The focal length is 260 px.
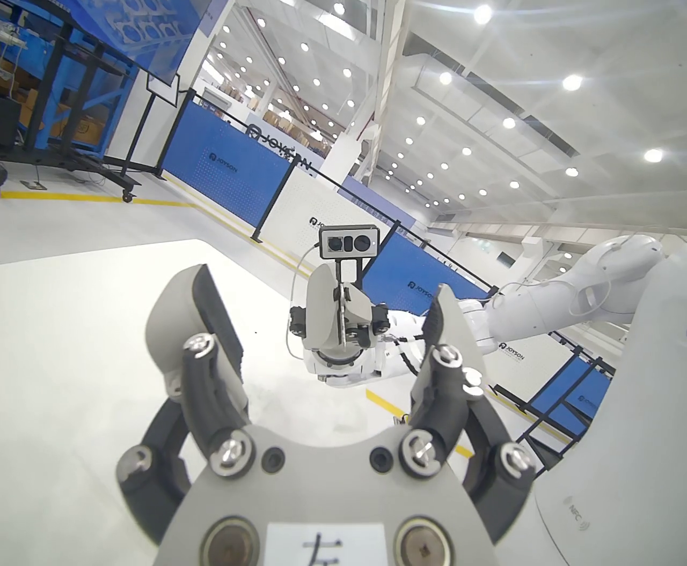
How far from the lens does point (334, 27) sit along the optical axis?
3929mm

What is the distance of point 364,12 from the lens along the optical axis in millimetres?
3600

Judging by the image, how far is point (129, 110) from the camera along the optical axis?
2415mm

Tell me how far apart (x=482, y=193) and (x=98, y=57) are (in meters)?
6.87

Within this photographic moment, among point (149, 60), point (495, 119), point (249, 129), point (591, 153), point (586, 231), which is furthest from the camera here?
point (586, 231)

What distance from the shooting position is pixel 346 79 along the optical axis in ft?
17.23

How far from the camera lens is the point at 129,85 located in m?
2.25

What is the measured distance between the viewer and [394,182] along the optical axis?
6.74 meters

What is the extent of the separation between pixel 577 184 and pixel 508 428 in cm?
417.5

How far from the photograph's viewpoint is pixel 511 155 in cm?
449.7

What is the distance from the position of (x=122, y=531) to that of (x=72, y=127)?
2.83m

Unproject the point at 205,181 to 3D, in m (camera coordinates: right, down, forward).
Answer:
(-1.612, -1.270, 3.166)

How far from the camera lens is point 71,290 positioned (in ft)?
1.13

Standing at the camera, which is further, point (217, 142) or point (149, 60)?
point (217, 142)

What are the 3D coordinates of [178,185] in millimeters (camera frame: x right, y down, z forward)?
(-2018, -1272, 3256)

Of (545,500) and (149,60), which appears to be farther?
(149,60)

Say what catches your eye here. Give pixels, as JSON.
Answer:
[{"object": "thin metal key", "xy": [342, 321]}]

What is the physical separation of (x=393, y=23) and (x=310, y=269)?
3445mm
